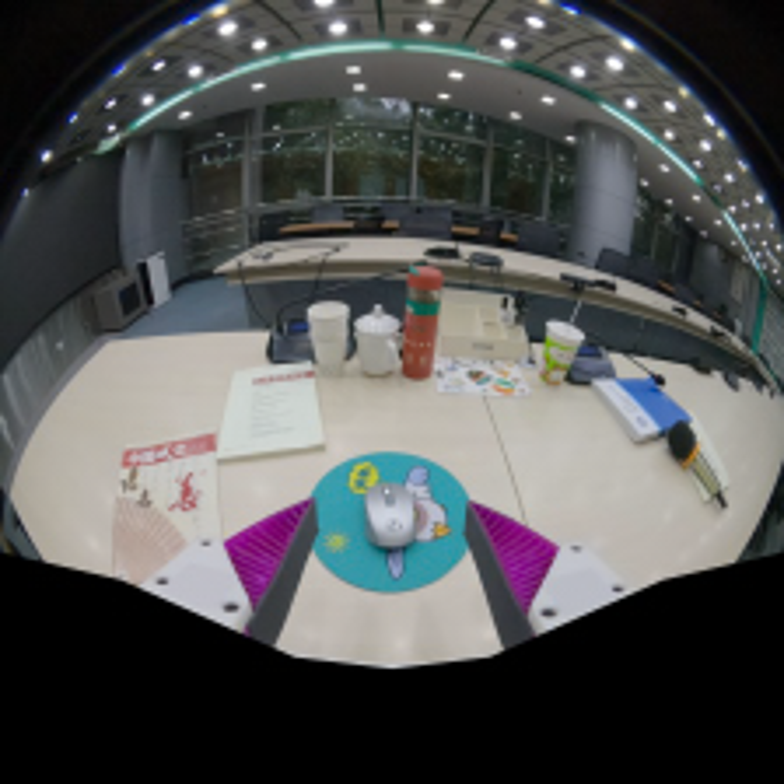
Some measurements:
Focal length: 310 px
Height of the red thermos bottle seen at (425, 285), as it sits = 8.6 inches
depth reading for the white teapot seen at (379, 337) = 22.6 inches
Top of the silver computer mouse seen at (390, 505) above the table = 1.5 inches
